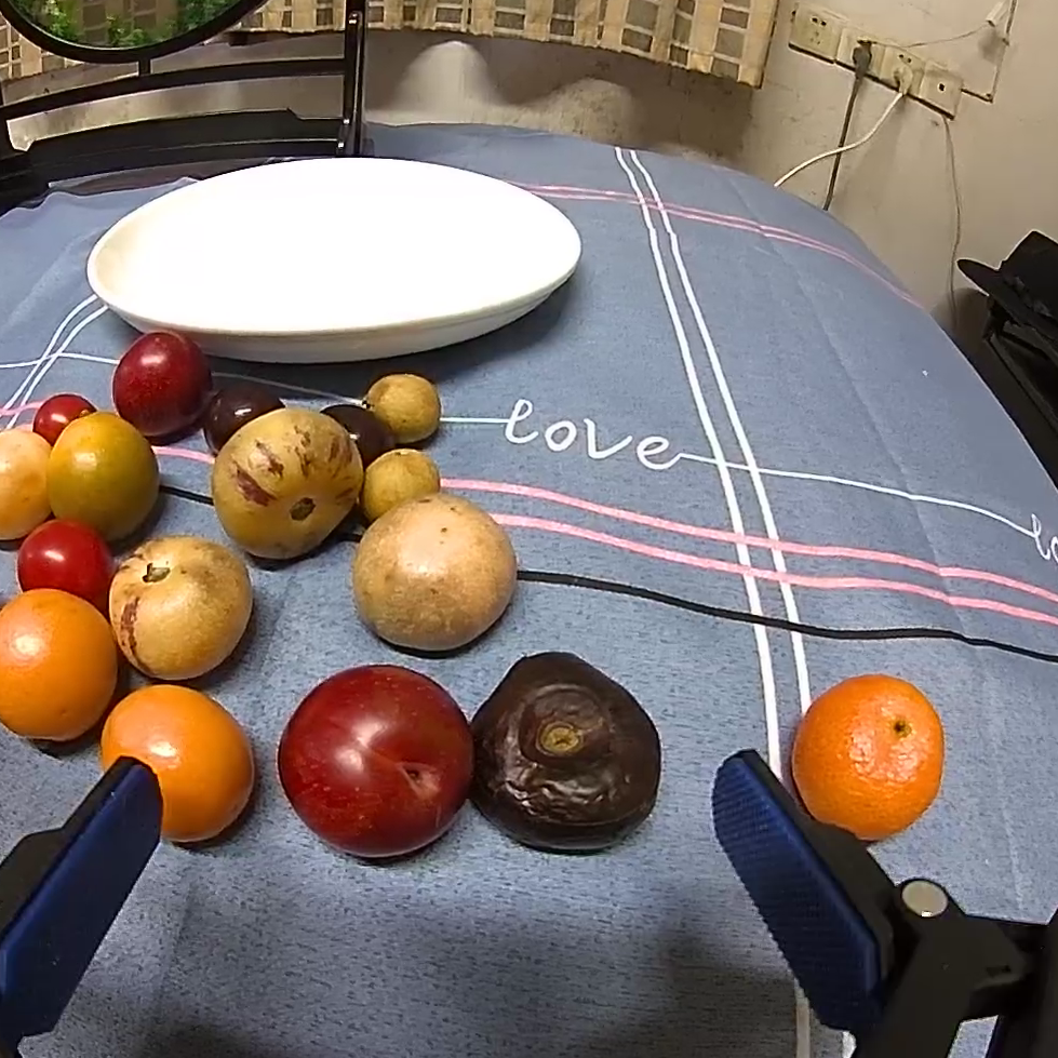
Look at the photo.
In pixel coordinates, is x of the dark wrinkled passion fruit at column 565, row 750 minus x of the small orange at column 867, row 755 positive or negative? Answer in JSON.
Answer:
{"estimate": "negative"}
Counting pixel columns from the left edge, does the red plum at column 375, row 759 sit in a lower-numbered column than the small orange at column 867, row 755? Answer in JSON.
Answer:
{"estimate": "yes"}
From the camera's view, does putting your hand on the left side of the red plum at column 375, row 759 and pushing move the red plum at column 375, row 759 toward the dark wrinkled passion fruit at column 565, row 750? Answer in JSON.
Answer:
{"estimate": "yes"}
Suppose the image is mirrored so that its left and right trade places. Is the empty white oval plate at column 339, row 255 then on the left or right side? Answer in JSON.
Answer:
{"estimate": "right"}
